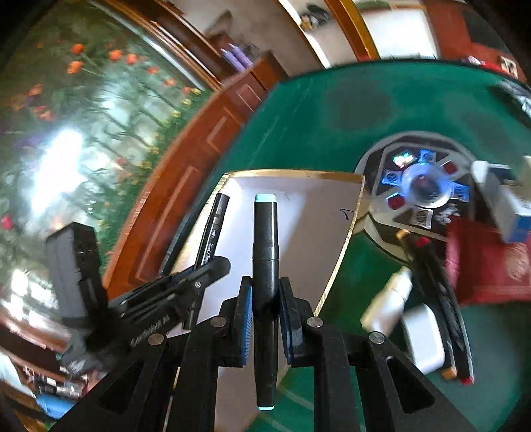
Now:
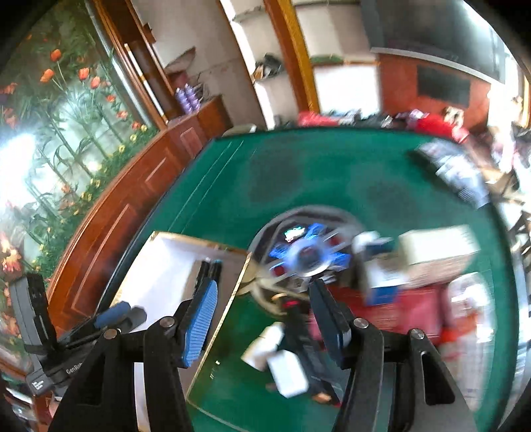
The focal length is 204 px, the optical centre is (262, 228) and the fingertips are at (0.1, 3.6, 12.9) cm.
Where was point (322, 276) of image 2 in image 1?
[446, 209]
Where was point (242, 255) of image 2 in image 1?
[355, 181]
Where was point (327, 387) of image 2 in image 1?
[459, 357]
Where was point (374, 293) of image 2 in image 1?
[513, 225]
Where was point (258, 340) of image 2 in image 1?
[383, 293]
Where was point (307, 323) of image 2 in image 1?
[444, 267]
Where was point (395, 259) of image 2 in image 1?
[520, 187]
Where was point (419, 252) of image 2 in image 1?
out of view
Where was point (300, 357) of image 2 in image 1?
[438, 314]
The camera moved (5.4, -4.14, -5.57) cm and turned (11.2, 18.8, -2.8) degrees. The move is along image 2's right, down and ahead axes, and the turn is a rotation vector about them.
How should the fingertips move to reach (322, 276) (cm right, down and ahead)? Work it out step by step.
Match in image 1: (446, 209)
Lens distortion: too large to triangulate
Estimated depth: about 25.6 cm
Right of the camera: about 7.9 cm
Down from the camera: about 6.3 cm
From the fingertips = (right, down, depth) - fingertips = (7.9, 6.3, 25.6) - (0.1, 3.6, 12.9) = (7.8, 2.7, 12.7) cm
Between the fingers? no
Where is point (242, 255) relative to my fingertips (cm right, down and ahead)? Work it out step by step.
Match in image 1: (355, 181)
Lens distortion: too large to triangulate
Estimated depth: about 27.9 cm
Right of the camera: about -2.9 cm
Down from the camera: about 3.7 cm
From the fingertips = (right, down, depth) - fingertips = (-2.9, 3.7, 27.9) - (0.1, 3.6, 12.9) = (-3.0, 0.1, 15.0) cm
Between the fingers? no
